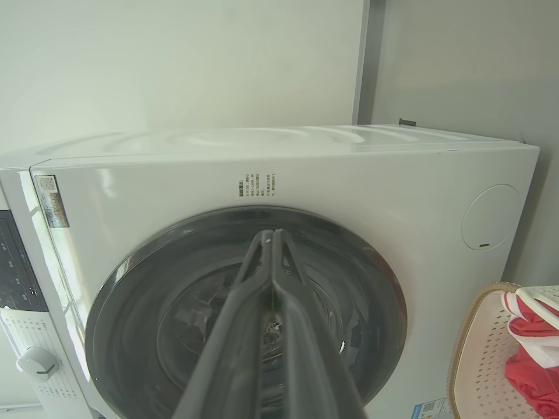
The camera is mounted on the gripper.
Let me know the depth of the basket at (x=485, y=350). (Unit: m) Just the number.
0.436
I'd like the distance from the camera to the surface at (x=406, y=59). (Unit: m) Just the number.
0.841
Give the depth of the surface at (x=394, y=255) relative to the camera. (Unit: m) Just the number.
0.447
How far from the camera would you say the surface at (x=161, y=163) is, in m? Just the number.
0.369
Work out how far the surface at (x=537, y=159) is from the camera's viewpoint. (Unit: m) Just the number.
0.437
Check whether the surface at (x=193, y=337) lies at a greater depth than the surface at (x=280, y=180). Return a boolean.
True
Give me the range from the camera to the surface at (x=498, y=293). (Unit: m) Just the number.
0.381
